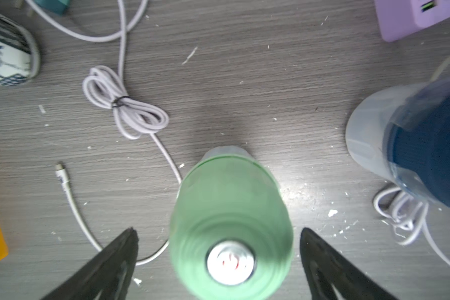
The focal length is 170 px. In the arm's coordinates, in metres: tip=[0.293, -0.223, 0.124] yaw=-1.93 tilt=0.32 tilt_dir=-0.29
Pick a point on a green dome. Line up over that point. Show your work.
Green dome: pixel (229, 220)
Going straight down, the gripper lands at: (214, 239)
Gap right in the image: about 0.008 m
Gap up in the image: about 0.015 m
Image right, in the arm's axes = (cos(yaw), sin(yaw)) = (cos(-1.93), sin(-1.93)) = (-0.352, -0.936)
Image up, in the arm's axes = (-sin(yaw), cos(yaw)) = (0.936, -0.352)
Move = gap right * image right + gap up * image up = 0.008 * (-0.352, -0.936) + 0.015 * (0.936, -0.352) = (0.011, -0.013) m
New position = tip + move = (0.293, -0.223) + (0.011, -0.013) = (0.304, -0.236) m
Distance to move = sqrt(0.011^2 + (-0.013)^2) = 0.017 m
Lined up before moving (within 0.02 m)? 0.017 < 0.02, so yes
